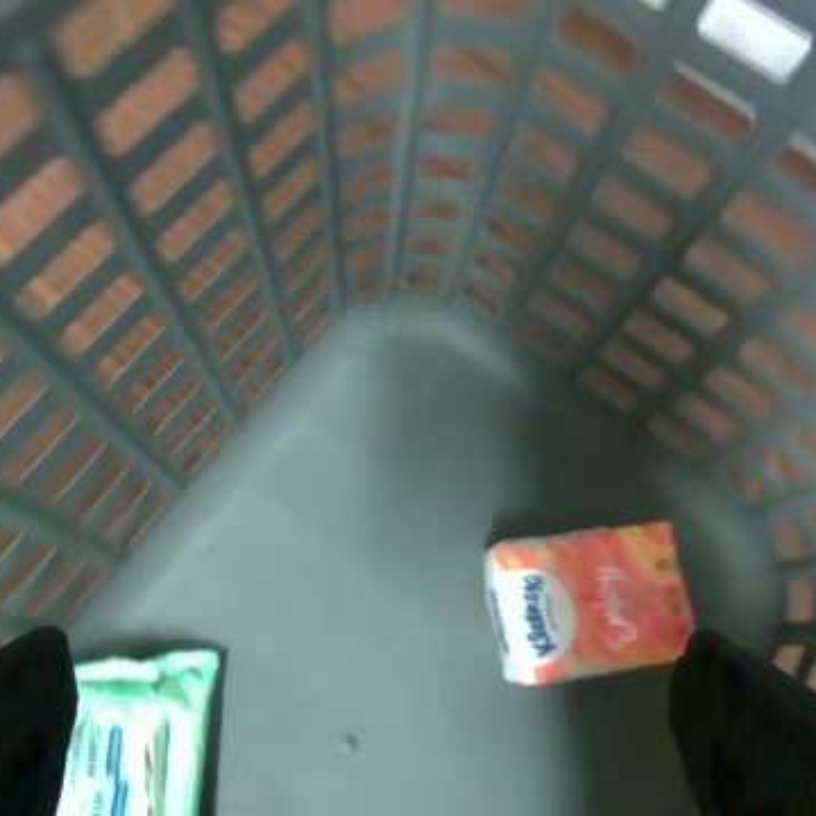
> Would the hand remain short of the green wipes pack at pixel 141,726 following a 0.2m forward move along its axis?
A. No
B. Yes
A.
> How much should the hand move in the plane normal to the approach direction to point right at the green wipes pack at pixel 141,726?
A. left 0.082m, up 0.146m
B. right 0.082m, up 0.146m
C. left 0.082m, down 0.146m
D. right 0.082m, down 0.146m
C.
